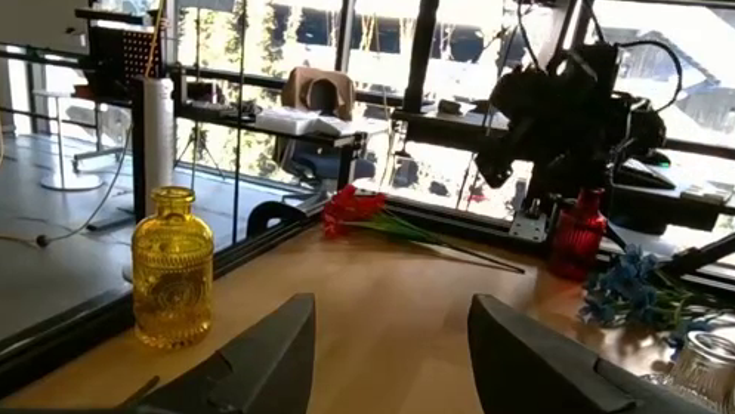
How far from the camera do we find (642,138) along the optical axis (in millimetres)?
662

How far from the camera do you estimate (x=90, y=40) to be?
7.648ft

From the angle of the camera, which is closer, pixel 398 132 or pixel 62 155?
pixel 398 132

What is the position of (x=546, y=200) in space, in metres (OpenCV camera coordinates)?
(0.294, -0.010, 0.797)

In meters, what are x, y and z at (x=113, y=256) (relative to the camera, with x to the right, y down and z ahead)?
(-1.316, 0.256, 2.413)

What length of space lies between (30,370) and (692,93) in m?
3.85

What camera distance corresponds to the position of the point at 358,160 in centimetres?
244.1

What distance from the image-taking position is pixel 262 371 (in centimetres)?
6.5

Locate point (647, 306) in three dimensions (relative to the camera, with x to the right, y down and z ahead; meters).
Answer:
(0.337, 0.121, 0.580)

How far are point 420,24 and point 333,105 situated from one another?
239.4 centimetres

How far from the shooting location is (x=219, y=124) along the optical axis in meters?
2.28

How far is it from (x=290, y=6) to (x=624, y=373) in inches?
161.00

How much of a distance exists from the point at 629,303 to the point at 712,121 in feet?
11.06

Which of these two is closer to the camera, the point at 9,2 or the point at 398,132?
the point at 398,132

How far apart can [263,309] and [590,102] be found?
0.43m

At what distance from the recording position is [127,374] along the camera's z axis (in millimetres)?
346

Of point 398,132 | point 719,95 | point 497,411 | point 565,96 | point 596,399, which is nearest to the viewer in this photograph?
point 596,399

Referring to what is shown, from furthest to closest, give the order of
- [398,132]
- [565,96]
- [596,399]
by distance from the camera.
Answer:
[398,132]
[565,96]
[596,399]

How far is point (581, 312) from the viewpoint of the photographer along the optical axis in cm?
56.6

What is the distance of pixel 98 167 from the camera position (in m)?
3.83

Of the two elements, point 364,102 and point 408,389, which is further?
point 364,102

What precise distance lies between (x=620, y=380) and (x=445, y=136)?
3.618ft

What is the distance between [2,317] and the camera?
1787 mm
